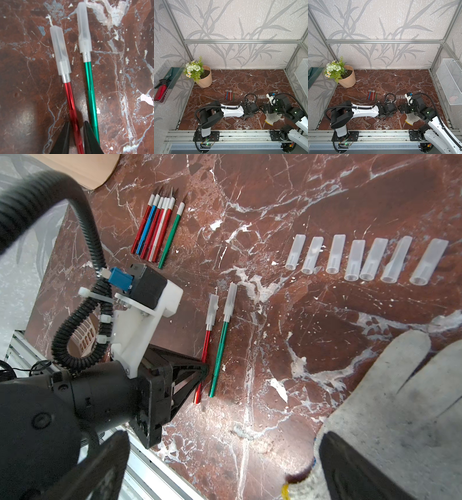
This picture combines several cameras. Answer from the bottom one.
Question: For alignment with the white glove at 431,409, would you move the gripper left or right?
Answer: Right

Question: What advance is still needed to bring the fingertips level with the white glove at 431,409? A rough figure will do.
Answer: Approx. 0.06 m

